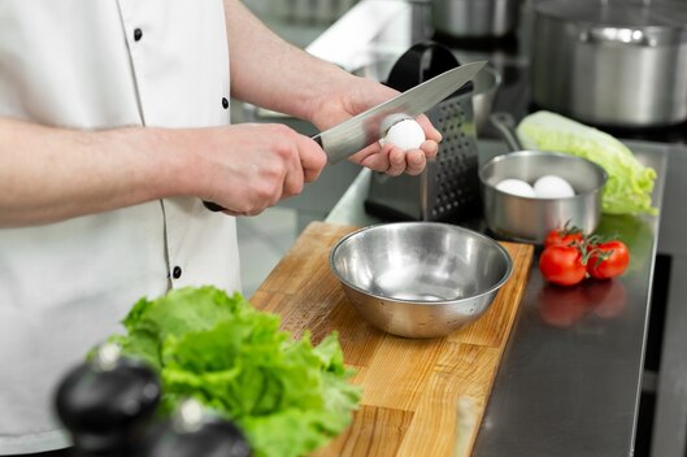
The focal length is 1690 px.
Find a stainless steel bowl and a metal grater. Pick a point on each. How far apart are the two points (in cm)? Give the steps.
Stainless steel bowl: pixel (420, 275), depth ~ 202.5 cm
Metal grater: pixel (439, 173), depth ~ 222.8 cm
Gap in the image plane ~ 12.8 cm
Depth gap = 222.8 - 202.5 = 20.3 cm
Total distance = sqrt(gap in the image plane**2 + depth gap**2) = sqrt(12.8**2 + 20.3**2) = 24.0 cm
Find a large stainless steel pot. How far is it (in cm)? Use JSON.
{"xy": [622, 49], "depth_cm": 247.8}
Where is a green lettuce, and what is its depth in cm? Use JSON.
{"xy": [599, 152], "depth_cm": 231.1}
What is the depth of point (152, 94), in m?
1.850
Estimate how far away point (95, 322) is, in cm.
185.1
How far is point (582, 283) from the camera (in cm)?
212.5
